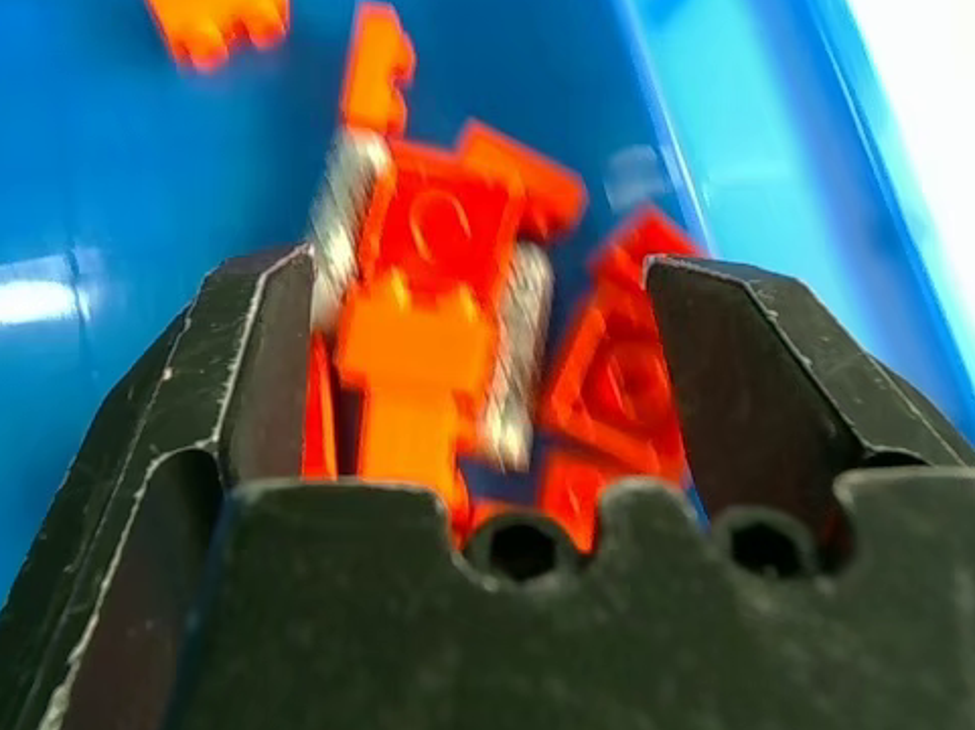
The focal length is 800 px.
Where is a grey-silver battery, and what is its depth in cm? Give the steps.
Location: (361, 155)
Opposite edges: (311, 221), (358, 235)
Size in the image = sqrt((358 - 311)^2 + (235 - 221)^2) = 49 px
Physical size ≈ 1.1 cm
Depth = focal length * physical size / size in the image = 800 * 1.1 / 49 = 18.0 cm
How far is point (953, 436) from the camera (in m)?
0.07
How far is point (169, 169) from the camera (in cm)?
18.1
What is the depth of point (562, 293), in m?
0.18
